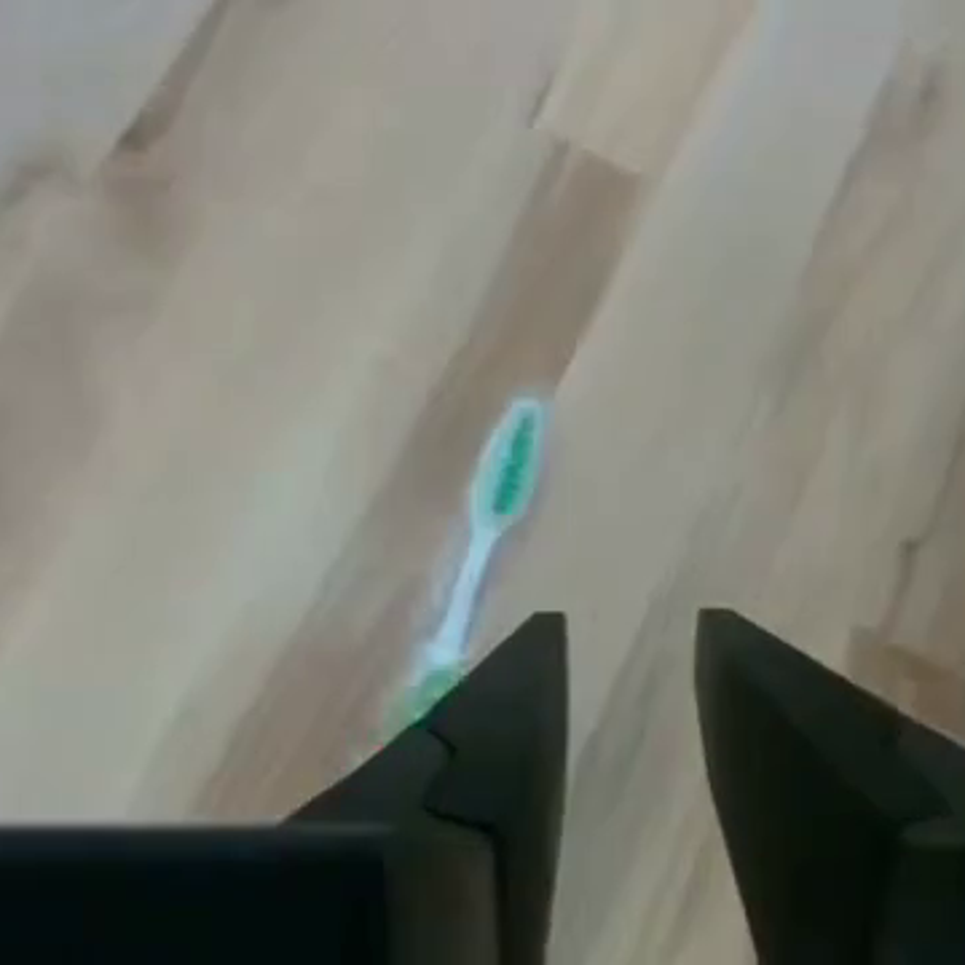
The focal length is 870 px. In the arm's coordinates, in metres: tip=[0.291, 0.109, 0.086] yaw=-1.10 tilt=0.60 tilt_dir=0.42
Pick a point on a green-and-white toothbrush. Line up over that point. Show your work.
Green-and-white toothbrush: at (478, 550)
Going straight down, the gripper lands at: (590, 673)
Error right in the picture ≈ -0.026 m
Error up in the picture ≈ 0.028 m
Picture right, in the arm's axes = (cos(yaw), sin(yaw)) = (cos(-1.10), sin(-1.10)) = (0.454, -0.891)
Picture up, in the arm's axes = (-sin(yaw), cos(yaw)) = (0.891, 0.454)
Move = error right * picture right + error up * picture up = -0.026 * (0.454, -0.891) + 0.028 * (0.891, 0.454) = (0.013, 0.036) m
New position = tip + move = (0.291, 0.109) + (0.013, 0.036) = (0.304, 0.145) m
Length of the move = sqrt(0.013^2 + 0.036^2) = 0.038 m
Lined up before moving (within 0.02 m)? 0.038 >= 0.02, so no
